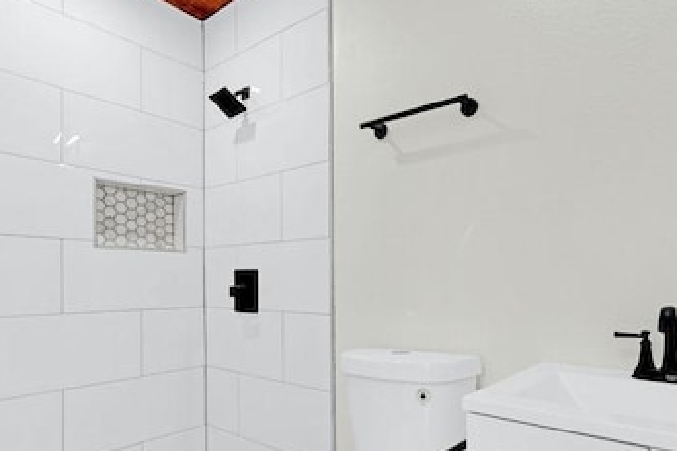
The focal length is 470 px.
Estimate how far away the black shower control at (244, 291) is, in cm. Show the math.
Endpoints: (244, 269), (244, 313)
Real span ≈ 18.7 cm
Span in pixels = 313 - 269 = 44 px
Distance = focal length × real span / span in pixels = 470 × 18.7 / 44 = 199.8 cm
